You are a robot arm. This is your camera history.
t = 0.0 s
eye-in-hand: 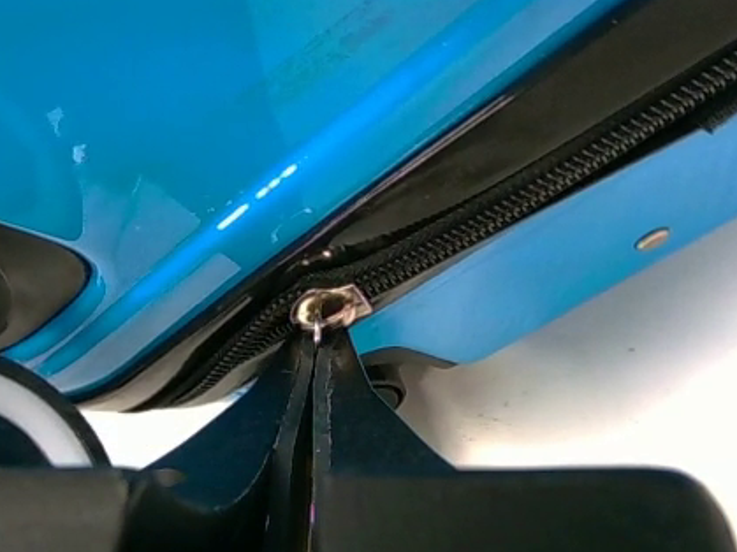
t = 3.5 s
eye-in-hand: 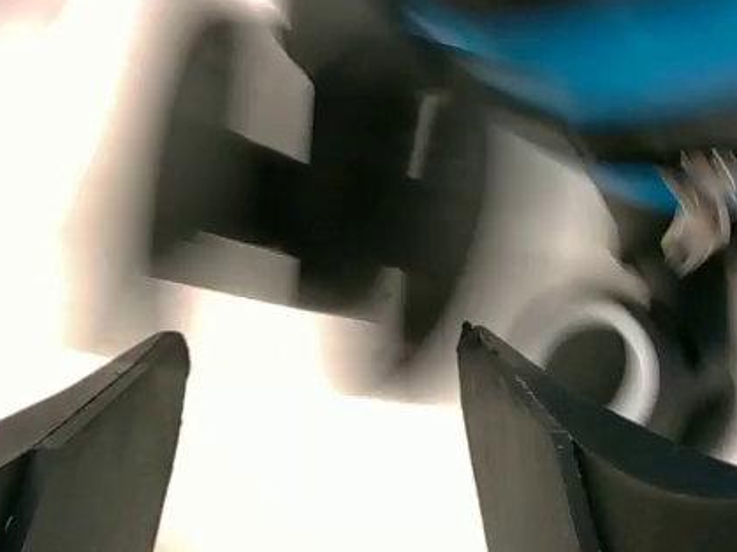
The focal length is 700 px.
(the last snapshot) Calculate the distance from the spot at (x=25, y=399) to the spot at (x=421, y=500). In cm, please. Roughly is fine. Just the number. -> 33
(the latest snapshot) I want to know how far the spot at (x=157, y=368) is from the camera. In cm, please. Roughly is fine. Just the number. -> 13
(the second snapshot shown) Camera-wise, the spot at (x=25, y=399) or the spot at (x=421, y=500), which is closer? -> spot at (x=421, y=500)
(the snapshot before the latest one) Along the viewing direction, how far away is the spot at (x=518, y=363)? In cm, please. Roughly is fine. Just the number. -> 25
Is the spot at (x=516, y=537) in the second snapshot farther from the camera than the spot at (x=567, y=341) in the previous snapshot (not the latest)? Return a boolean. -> False
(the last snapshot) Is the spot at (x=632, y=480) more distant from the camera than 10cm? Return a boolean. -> False
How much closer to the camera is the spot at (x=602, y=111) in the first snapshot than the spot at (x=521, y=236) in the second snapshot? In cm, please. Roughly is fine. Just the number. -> 16
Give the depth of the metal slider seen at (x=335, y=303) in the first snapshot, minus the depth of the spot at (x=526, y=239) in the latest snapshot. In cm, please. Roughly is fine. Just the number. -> -14
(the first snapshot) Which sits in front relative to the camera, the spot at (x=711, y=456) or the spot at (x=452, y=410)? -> spot at (x=711, y=456)
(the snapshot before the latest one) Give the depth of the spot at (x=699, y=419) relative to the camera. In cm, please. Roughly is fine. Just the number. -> 21
